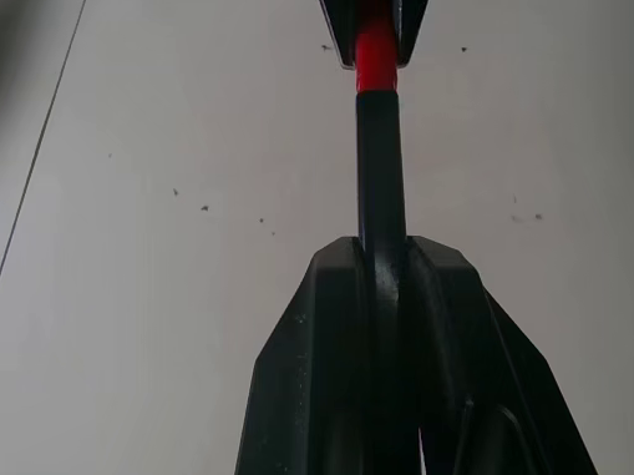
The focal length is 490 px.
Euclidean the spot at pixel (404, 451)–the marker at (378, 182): 4.7cm
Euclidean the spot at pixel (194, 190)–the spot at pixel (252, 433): 16.4cm
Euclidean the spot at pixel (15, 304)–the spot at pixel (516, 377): 22.8cm
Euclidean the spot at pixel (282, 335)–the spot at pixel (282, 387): 0.8cm
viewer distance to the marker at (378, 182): 9.4cm
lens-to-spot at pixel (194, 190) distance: 21.2cm
